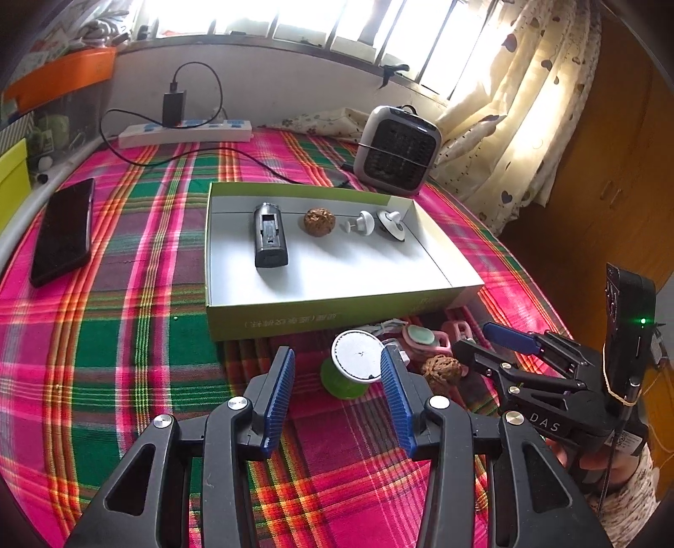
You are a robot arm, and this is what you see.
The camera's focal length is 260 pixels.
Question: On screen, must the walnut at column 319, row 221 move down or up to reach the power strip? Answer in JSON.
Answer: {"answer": "up"}

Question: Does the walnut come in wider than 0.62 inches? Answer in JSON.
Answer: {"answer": true}

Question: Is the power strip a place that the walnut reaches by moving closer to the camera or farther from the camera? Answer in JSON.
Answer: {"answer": "farther"}

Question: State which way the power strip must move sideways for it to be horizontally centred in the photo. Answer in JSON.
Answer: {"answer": "right"}

